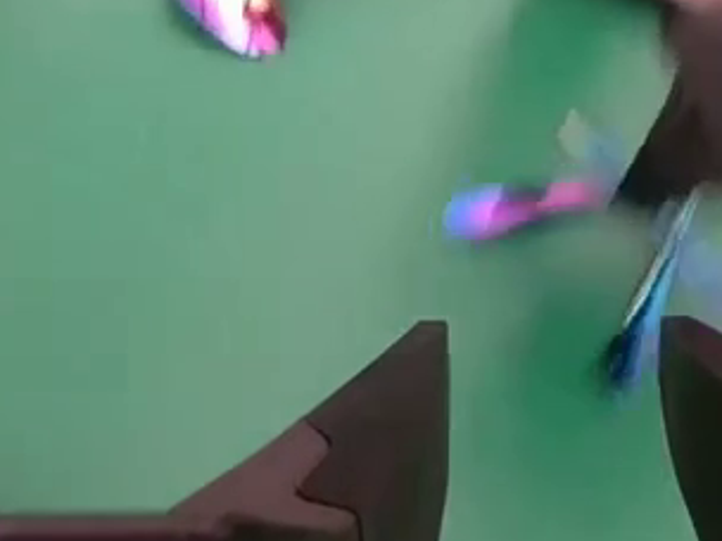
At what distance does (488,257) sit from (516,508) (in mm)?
94

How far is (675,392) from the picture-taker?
0.09 metres

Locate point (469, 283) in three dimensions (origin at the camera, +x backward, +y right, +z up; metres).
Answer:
(-0.278, 0.040, -0.005)

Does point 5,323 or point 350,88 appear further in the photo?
point 350,88

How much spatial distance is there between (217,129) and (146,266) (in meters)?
0.07

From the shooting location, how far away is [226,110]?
0.29 m

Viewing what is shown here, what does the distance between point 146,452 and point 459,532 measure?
9.0 centimetres

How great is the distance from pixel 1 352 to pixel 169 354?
43 millimetres

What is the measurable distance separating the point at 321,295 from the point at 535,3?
0.739 feet

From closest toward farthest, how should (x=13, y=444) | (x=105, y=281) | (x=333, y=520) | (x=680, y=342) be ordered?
1. (x=333, y=520)
2. (x=680, y=342)
3. (x=13, y=444)
4. (x=105, y=281)

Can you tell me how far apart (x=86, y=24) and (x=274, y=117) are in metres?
0.08

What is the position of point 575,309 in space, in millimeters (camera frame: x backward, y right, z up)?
(-283, 81, -15)

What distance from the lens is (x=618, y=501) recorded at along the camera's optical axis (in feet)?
0.80

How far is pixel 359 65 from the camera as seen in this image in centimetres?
32.9

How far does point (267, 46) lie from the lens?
0.32m

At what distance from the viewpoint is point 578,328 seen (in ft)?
0.91

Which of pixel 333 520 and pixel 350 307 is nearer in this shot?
pixel 333 520

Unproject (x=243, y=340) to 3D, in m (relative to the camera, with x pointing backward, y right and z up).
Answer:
(-0.244, -0.035, -0.021)

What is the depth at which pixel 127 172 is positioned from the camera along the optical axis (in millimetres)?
269

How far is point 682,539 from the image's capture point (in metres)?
0.24

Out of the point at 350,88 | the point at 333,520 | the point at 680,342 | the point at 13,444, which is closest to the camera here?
the point at 333,520

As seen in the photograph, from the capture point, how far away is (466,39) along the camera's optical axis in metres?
0.36

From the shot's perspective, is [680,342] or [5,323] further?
[5,323]
